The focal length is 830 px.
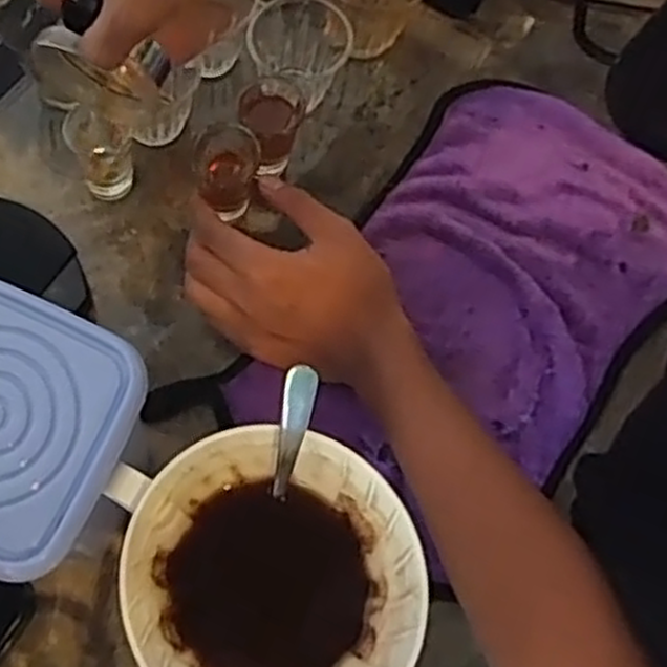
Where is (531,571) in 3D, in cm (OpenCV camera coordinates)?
(8.3, 10.3, 40.6)

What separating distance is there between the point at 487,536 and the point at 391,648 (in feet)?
0.344

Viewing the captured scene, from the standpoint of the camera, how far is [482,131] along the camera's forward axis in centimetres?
60.3

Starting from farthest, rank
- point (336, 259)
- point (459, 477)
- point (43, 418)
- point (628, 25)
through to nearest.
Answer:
point (628, 25) → point (336, 259) → point (459, 477) → point (43, 418)

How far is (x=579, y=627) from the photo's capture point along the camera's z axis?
383 mm

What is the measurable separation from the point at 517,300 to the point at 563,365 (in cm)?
4.8

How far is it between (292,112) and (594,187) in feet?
0.706

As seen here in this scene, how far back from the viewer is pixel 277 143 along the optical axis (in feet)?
1.759

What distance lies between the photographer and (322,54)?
593 millimetres

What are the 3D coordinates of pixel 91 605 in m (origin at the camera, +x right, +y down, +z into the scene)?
(-0.140, 0.156, 0.479)

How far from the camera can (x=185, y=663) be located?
326 mm

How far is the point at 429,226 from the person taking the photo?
1.886ft

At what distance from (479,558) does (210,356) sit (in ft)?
0.661

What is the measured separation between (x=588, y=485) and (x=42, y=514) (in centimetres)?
27.7

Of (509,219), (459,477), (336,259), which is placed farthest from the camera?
(509,219)

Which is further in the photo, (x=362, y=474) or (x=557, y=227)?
(x=557, y=227)

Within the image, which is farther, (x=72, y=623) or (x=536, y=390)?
(x=536, y=390)

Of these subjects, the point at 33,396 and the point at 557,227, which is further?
the point at 557,227

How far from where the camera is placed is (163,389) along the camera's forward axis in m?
0.520

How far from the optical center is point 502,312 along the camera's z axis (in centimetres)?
56.4

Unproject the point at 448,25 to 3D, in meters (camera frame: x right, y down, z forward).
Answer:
(0.084, -0.233, 0.638)

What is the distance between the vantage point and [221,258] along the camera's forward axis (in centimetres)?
49.9

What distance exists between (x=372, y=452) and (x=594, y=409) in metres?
0.138
